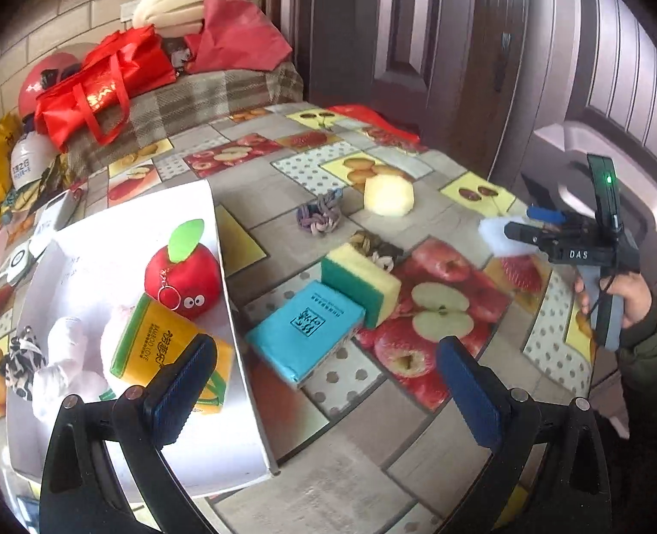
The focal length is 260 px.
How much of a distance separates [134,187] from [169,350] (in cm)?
37.3

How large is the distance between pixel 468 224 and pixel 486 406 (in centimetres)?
29.8

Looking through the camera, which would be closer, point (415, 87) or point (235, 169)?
point (235, 169)

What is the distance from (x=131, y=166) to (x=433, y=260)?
0.571 meters

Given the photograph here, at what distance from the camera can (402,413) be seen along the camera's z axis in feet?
0.534

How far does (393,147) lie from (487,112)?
247 millimetres

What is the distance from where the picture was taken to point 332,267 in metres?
0.203

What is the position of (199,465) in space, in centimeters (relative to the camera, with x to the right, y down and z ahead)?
(-8.5, 13.1, 12.2)

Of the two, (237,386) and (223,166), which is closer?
(237,386)

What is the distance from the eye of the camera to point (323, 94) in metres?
0.774

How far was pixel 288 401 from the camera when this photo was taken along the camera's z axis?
0.165m

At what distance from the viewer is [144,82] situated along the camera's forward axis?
428 millimetres

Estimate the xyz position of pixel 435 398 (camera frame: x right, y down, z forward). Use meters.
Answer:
(0.080, 0.098, 0.170)

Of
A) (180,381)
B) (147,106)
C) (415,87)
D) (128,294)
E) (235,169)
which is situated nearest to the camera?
(180,381)

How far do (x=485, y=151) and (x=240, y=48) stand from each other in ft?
2.226

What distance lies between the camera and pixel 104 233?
9.61 inches

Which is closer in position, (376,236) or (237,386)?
(237,386)

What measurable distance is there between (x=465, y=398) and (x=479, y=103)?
0.597 m

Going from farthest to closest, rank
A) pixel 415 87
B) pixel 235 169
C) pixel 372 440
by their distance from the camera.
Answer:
pixel 415 87 > pixel 235 169 > pixel 372 440

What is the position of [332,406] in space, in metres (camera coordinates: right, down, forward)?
(0.003, 0.096, 0.165)

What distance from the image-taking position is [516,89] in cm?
34.8

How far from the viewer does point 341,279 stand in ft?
0.656

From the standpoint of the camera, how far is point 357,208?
32.2 cm
